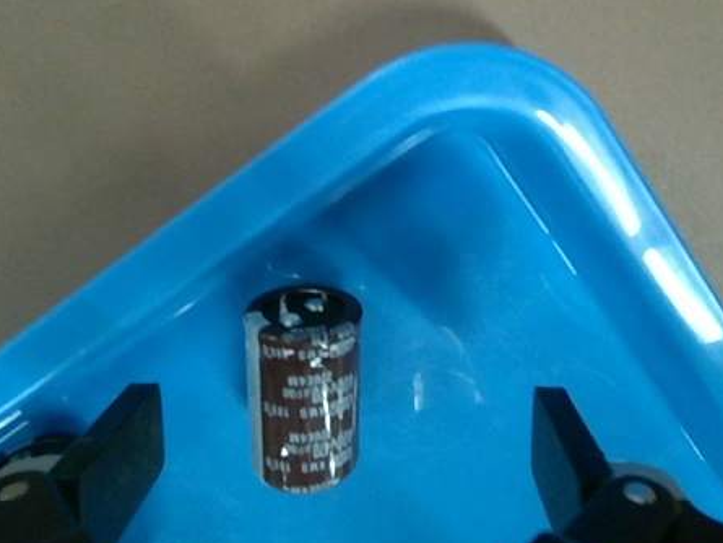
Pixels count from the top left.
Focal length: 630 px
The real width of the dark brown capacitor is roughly 27 mm.
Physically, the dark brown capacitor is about 52 mm in length.
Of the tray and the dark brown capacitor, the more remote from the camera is the dark brown capacitor.
